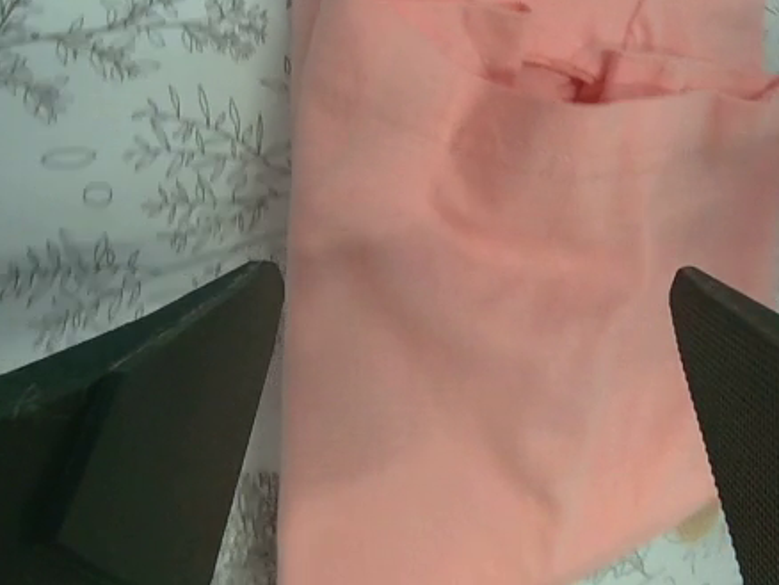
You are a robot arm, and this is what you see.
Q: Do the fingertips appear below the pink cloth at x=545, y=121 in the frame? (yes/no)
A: yes
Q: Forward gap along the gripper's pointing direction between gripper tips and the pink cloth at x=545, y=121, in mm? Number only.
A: 80
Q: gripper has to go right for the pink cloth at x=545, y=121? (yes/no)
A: yes
